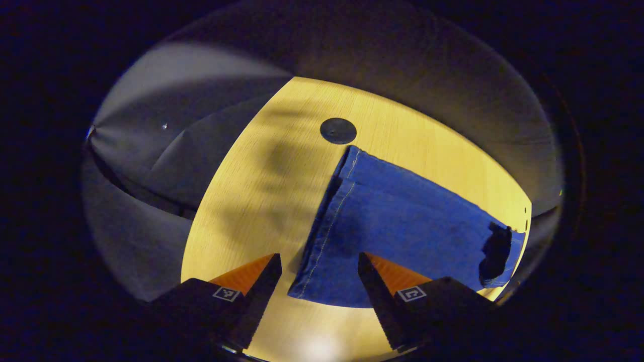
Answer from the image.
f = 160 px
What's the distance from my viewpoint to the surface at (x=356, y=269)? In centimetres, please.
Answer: 15.7 centimetres
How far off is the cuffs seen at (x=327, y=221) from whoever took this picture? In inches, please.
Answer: 6.9 inches
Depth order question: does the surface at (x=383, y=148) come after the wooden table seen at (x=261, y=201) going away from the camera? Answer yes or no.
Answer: yes
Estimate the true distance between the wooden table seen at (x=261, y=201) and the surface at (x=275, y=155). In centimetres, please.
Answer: 7.3 centimetres
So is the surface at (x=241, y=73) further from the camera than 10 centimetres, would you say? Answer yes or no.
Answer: yes
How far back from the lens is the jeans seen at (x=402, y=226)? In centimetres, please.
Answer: 17.7 centimetres
